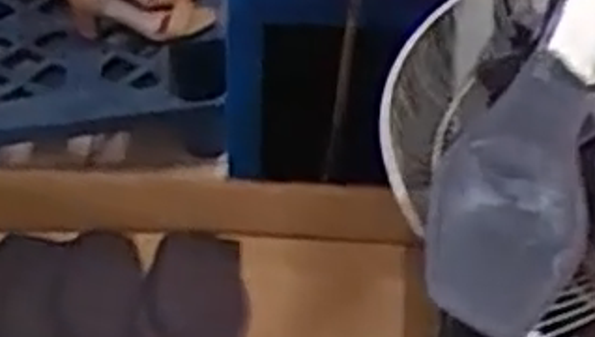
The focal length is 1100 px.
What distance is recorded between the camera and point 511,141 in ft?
2.000

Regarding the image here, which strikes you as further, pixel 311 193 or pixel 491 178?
pixel 311 193

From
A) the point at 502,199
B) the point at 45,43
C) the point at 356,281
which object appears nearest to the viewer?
the point at 502,199

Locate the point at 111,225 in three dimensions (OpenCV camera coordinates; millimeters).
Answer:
(-172, 53, 1029)

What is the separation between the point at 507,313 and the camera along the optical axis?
53.4cm

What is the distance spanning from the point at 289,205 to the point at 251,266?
0.226ft

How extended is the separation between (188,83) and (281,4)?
80.4cm

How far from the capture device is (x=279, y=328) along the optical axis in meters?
0.983

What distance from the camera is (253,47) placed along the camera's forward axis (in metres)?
1.219

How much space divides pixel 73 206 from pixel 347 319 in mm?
276

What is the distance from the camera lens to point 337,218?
97.0cm

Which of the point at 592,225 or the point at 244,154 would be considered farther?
the point at 244,154

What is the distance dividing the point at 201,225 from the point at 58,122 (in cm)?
101.9

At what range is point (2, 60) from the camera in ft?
6.846

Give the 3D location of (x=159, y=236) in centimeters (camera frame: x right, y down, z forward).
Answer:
(-12.3, 6.1, 99.6)

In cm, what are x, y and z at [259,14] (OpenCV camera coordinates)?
(-4.1, -16.5, 118.2)

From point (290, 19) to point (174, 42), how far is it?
866mm

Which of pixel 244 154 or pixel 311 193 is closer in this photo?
pixel 311 193

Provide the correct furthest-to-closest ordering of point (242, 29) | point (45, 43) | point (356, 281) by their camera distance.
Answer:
point (45, 43) → point (242, 29) → point (356, 281)

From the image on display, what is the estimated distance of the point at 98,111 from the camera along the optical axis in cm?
195.8

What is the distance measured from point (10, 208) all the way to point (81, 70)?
105.4 centimetres

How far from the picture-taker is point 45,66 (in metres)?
2.085

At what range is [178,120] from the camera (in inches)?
74.68
